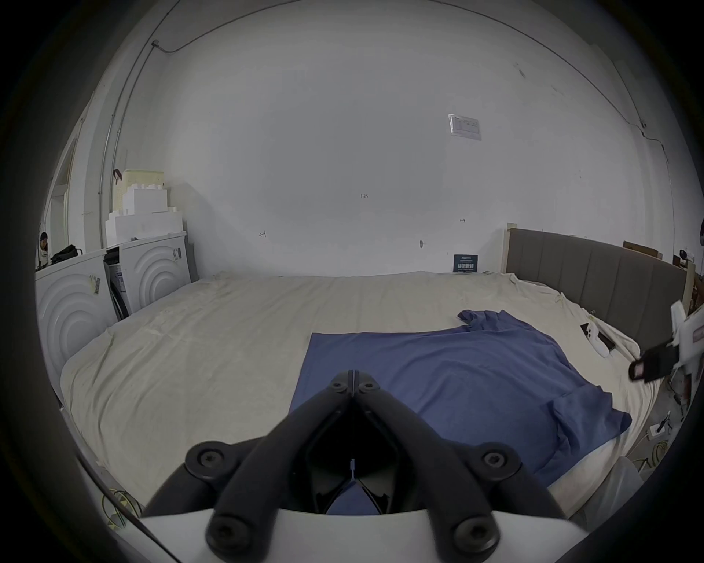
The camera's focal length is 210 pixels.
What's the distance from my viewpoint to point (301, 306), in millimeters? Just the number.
746
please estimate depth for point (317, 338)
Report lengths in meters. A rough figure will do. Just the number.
0.52
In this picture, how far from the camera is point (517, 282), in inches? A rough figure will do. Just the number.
33
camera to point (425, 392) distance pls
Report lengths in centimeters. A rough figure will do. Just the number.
34
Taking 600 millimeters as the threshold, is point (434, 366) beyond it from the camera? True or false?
False.
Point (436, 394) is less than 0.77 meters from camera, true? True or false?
True.
